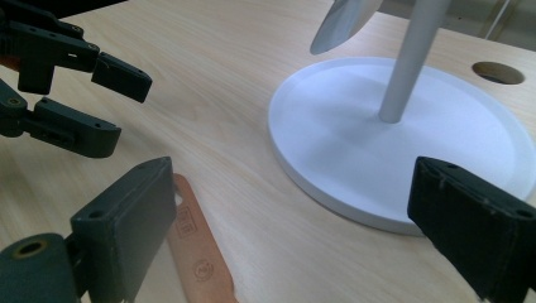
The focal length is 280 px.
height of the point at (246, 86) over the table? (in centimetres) 0.0 centimetres
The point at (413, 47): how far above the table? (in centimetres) 7.5 centimetres
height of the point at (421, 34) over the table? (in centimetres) 8.4 centimetres
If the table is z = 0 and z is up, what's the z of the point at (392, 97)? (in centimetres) 3.4 centimetres
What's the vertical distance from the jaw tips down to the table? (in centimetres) 7.3 centimetres
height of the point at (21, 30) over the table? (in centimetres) 9.3 centimetres
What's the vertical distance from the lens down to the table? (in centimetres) 15.9 centimetres
